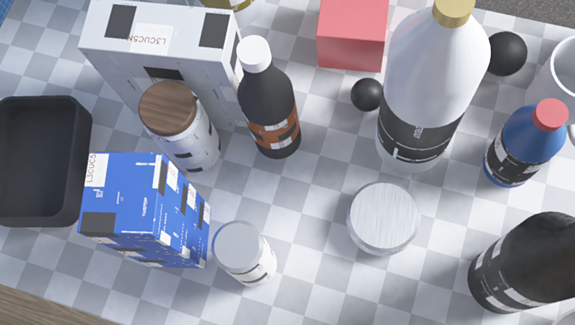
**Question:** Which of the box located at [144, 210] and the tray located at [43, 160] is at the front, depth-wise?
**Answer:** the box

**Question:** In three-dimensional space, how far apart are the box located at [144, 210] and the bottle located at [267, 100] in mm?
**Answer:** ~168 mm

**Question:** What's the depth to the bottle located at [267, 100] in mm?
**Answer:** ~608 mm

